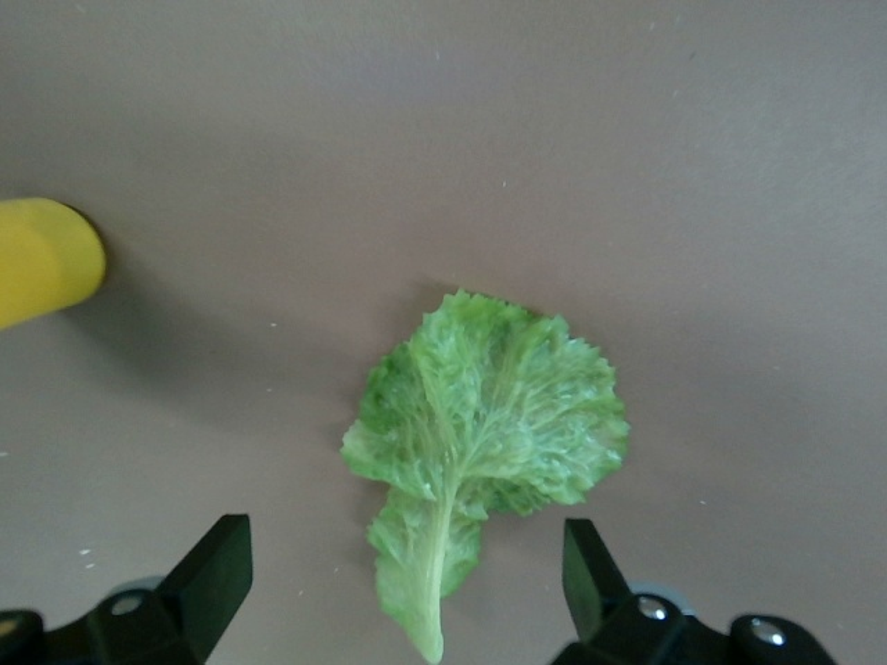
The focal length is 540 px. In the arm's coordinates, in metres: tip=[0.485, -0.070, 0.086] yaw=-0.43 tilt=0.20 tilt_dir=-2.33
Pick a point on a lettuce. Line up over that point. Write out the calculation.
Lettuce: pixel (491, 412)
Going straight down, the gripper lands at: (431, 423)
Error right in the image ≈ 0.026 m
Error up in the image ≈ 0.005 m
Image right, in the arm's axes = (cos(yaw), sin(yaw)) = (cos(-0.43), sin(-0.43)) = (0.909, -0.417)
Image up, in the arm's axes = (-sin(yaw), cos(yaw)) = (0.417, 0.909)
Move = error right × image right + error up × image up = 0.026 × (0.909, -0.417) + 0.005 × (0.417, 0.909) = (0.026, -0.006) m
Goal = tip + move = (0.485, -0.070) + (0.026, -0.006) = (0.511, -0.076) m
Distance to move = √(0.026² + (-0.006)²) = 0.027 m
Lined up before the move (within 0.02 m)? 0.027 ≥ 0.02, so no
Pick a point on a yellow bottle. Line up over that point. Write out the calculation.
Yellow bottle: pixel (50, 248)
Going straight down, the gripper lands at: (431, 423)
Error right in the image ≈ -0.146 m
Error up in the image ≈ 0.078 m
Image right, in the arm's axes = (cos(yaw), sin(yaw)) = (cos(-0.43), sin(-0.43)) = (0.909, -0.417)
Image up, in the arm's axes = (-sin(yaw), cos(yaw)) = (0.417, 0.909)
Move = error right × image right + error up × image up = -0.146 × (0.909, -0.417) + 0.078 × (0.417, 0.909) = (-0.100, 0.132) m
Goal = tip + move = (0.485, -0.070) + (-0.100, 0.132) = (0.385, 0.062) m
Distance to move = √((-0.100)² + 0.132²) = 0.166 m
Lined up before the move (within 0.02 m)? 0.166 ≥ 0.02, so no
